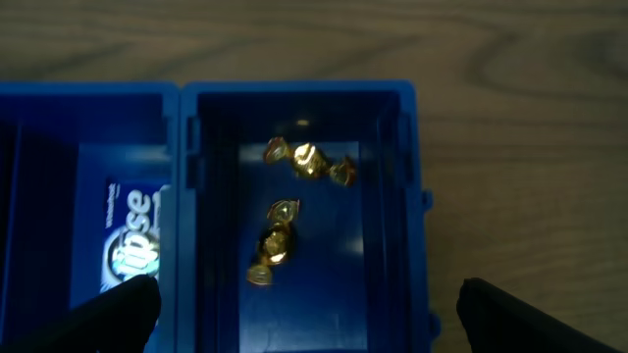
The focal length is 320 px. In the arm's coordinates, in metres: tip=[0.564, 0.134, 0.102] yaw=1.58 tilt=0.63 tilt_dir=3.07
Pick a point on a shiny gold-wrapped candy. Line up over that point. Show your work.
Shiny gold-wrapped candy: pixel (310, 163)
Spot straight below the gripper: (303, 249)
Error right in the image ≈ 0.003 m
Error up in the image ≈ 0.055 m
Image right, in the arm's axes = (cos(yaw), sin(yaw)) = (cos(1.58), sin(1.58)) = (-0.009, 1.000)
Image up, in the arm's axes = (-sin(yaw), cos(yaw)) = (-1.000, -0.009)
Move = error right · image right + error up · image up = 0.003 · (-0.009, 1.000) + 0.055 · (-1.000, -0.009) = (-0.055, 0.003) m
New position = tip + move = (0.564, 0.134) + (-0.055, 0.003) = (0.509, 0.137) m
Distance to move = √((-0.055)² + 0.003²) = 0.055 m
Lined up before moving (within 0.02 m)? 0.055 ≥ 0.02, so no
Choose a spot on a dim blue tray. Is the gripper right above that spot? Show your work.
Dim blue tray: pixel (88, 132)
Spot straight below the gripper: (303, 249)
Error right in the image ≈ -0.123 m
Error up in the image ≈ 0.063 m
Image right, in the arm's axes = (cos(yaw), sin(yaw)) = (cos(1.58), sin(1.58)) = (-0.009, 1.000)
Image up, in the arm's axes = (-sin(yaw), cos(yaw)) = (-1.000, -0.009)
Move = error right · image right + error up · image up = -0.123 · (-0.009, 1.000) + 0.063 · (-1.000, -0.009) = (-0.062, -0.124) m
New position = tip + move = (0.564, 0.134) + (-0.062, -0.124) = (0.502, 0.010) m
Distance to move = √((-0.062)² + (-0.124)²) = 0.139 m
Lined up (within 0.02 m)? 0.139 ≥ 0.02, so no
